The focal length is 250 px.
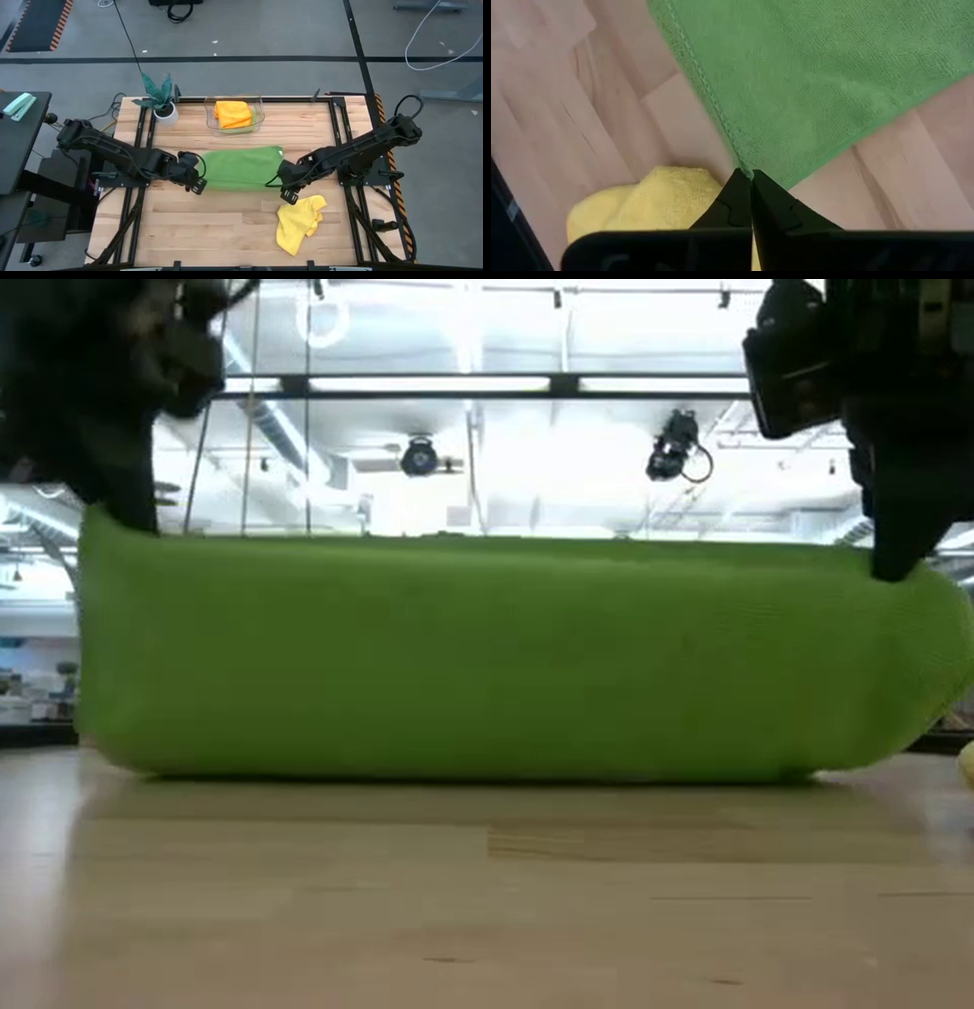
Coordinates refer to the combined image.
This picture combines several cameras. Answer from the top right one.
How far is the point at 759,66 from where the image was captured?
18.3cm

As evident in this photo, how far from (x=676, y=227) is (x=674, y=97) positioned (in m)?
0.105

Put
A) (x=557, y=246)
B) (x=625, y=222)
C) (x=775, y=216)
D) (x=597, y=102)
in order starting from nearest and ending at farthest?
1. (x=775, y=216)
2. (x=625, y=222)
3. (x=597, y=102)
4. (x=557, y=246)

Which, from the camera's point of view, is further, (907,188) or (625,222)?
(625,222)

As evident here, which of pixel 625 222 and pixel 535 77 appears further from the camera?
pixel 535 77

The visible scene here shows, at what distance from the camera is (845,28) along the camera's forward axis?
0.553 ft

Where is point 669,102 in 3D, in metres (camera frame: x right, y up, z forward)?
(-0.052, 0.029, 0.211)

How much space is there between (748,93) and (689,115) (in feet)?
0.177

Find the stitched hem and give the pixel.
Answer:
[736, 153]

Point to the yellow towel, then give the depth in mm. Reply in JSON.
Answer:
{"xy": [649, 199], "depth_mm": 195}

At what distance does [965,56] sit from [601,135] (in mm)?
289

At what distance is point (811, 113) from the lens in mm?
182

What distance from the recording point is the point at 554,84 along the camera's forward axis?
0.236 metres

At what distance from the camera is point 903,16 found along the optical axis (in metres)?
0.163

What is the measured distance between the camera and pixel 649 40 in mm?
207

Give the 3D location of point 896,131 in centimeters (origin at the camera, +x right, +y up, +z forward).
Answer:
(11.9, 0.3, 17.5)

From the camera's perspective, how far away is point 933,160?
17.3 cm

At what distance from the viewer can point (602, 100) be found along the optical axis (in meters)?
0.226

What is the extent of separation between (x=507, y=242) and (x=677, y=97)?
0.270 meters
